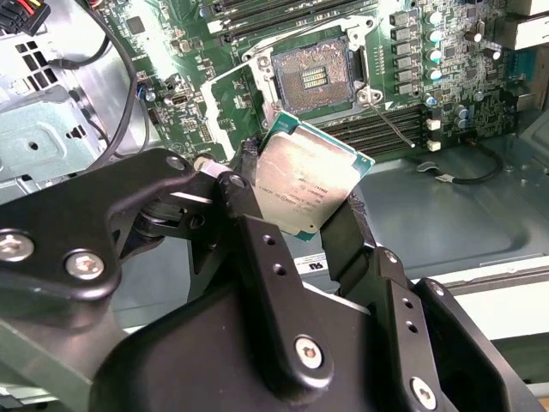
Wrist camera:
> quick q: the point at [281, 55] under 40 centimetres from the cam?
Yes
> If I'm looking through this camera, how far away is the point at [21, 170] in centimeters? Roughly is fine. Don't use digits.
Twenty-three centimetres
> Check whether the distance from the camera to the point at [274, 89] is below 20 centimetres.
No
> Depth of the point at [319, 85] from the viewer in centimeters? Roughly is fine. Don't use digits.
Twenty-seven centimetres
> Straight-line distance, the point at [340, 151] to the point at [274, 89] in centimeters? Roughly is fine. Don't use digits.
Fifteen centimetres
